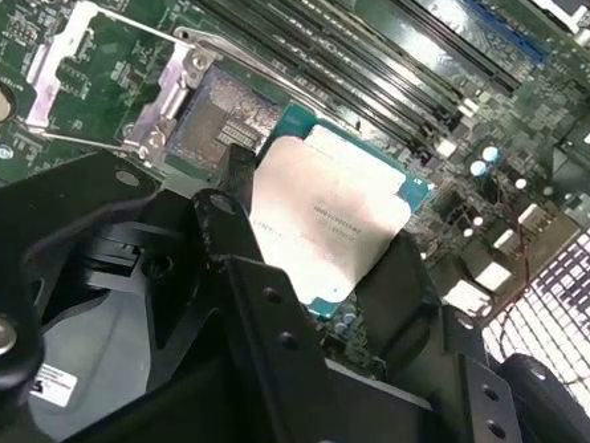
- Of the spot at (222, 374) and the spot at (476, 8), which sits deeper in the scene?
- The spot at (476, 8).
- Distance from camera: which is greater, the spot at (375, 198) or the spot at (283, 97)?
- The spot at (283, 97).
- Is the spot at (7, 37) out past 100 mm from the camera?
- Yes.
- How far does the spot at (519, 300) lie from the point of view of this shot?
- Around 277 mm.
- Tell me the distance between the spot at (283, 97) and the spot at (7, 37).
- Around 136 mm.
- How far is the spot at (247, 27) from where the picture was taken?
- Around 249 mm.
